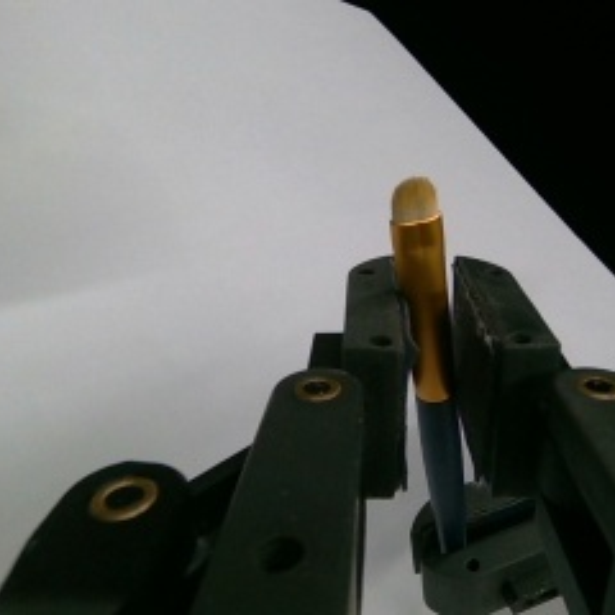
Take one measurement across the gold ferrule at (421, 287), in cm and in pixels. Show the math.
Physical size ≈ 3.3 cm
Endpoints: (416, 223), (432, 401)
Size in the image = √((432 - 416)² + (401 - 223)²) = 179 px
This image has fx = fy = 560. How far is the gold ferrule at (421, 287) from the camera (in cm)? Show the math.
Depth = focal length · physical size / size in the image = 560 · 3.3 / 179 = 10.3 cm
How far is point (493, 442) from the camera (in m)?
0.083
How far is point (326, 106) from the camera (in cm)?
37.0
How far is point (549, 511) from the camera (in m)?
0.076
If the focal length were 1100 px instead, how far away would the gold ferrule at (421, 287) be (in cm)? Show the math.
Depth = focal length · physical size / size in the image = 1100 · 3.3 / 179 = 20.3 cm
